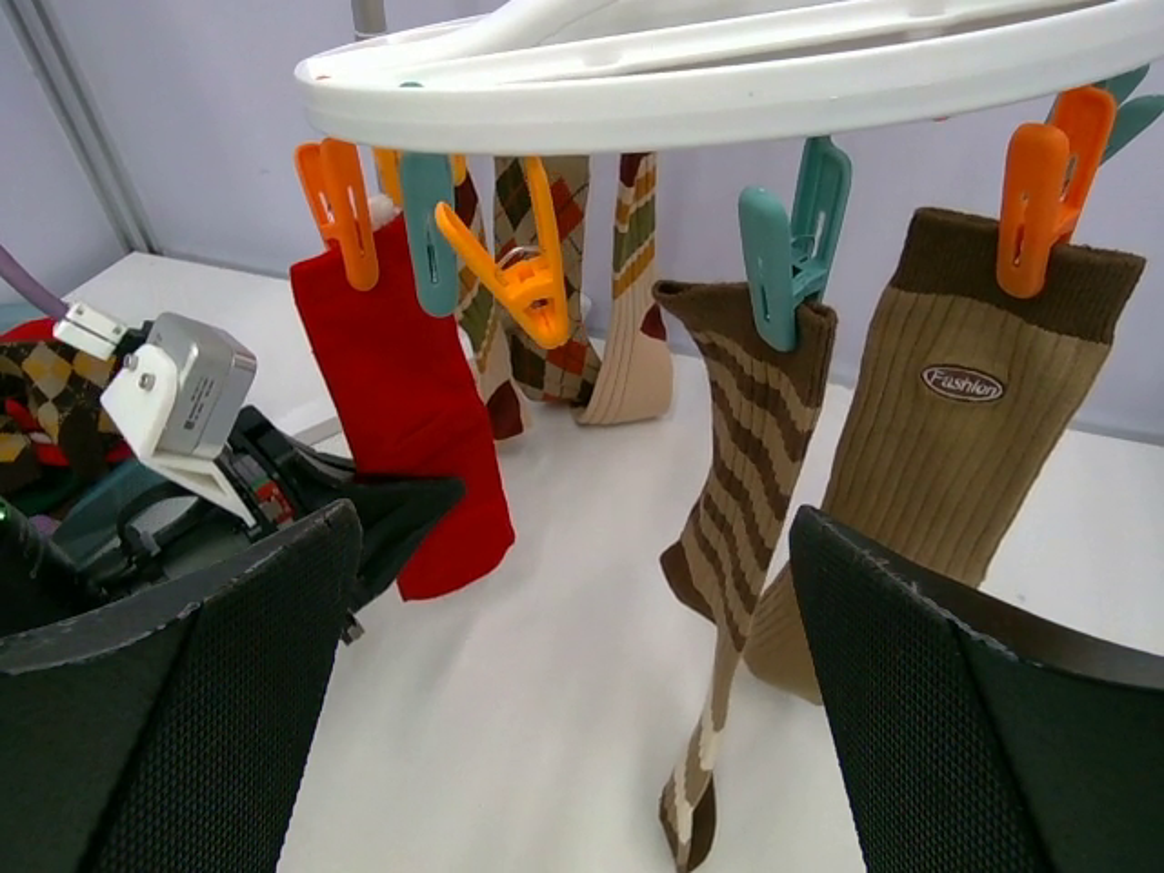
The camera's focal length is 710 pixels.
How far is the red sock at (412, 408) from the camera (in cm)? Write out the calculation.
Physical span ≈ 6.6 cm
Edges: (347, 433), (473, 386)
Apparent span = √((473 − 347)² + (433 − 386)²) = 134 px
Distance = focal length × physical span / apparent span = 710 × 6.6 / 134 = 35.0 cm
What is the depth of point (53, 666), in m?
0.067
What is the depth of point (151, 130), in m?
0.750
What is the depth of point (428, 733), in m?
0.423
